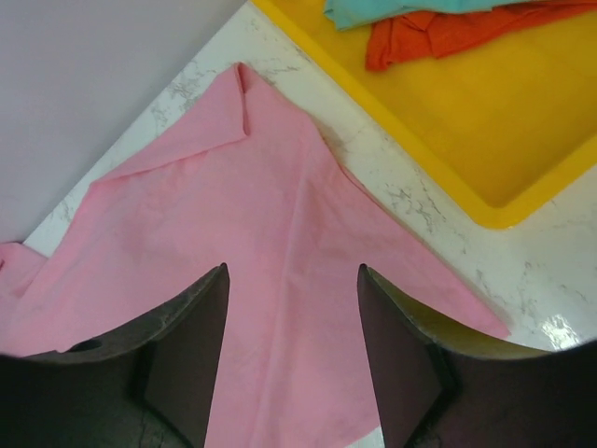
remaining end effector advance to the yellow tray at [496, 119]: 0.156 metres
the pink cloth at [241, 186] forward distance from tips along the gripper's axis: 0.201 metres
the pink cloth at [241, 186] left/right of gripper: left
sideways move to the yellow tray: right by 0.154 metres
